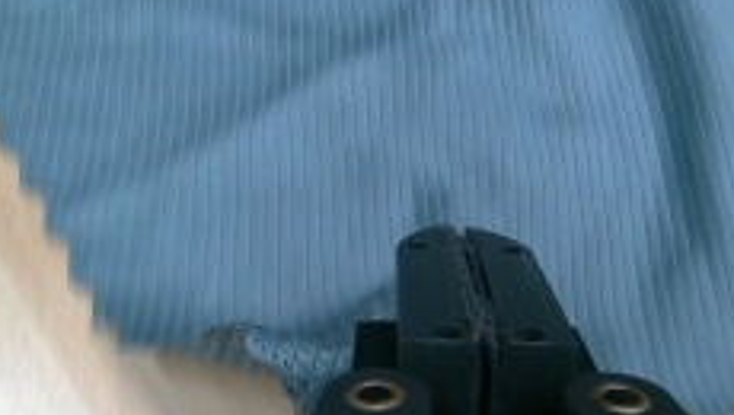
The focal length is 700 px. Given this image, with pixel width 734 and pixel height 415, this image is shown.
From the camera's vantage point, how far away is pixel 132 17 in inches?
7.19

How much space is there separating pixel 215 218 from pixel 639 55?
0.11 metres

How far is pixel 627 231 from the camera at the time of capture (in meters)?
0.15

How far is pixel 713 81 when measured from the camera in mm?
173

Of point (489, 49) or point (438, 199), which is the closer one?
point (438, 199)

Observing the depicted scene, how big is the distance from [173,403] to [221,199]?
0.05m

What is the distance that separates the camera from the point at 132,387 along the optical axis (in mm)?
134

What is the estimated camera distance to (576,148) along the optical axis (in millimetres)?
161

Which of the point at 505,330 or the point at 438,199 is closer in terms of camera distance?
the point at 505,330

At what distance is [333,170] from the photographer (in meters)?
0.16

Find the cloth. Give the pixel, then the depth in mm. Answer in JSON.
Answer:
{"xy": [445, 59], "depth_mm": 175}

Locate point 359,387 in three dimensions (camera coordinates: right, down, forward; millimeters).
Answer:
(-1, 19, 72)

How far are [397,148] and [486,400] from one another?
0.295ft

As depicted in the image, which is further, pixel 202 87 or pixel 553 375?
pixel 202 87

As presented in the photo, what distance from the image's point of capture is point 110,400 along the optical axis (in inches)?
5.21

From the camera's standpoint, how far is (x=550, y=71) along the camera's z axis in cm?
17.3

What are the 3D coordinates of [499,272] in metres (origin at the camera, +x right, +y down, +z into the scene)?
(0.018, 0.009, 0.093)

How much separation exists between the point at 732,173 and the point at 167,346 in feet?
0.43
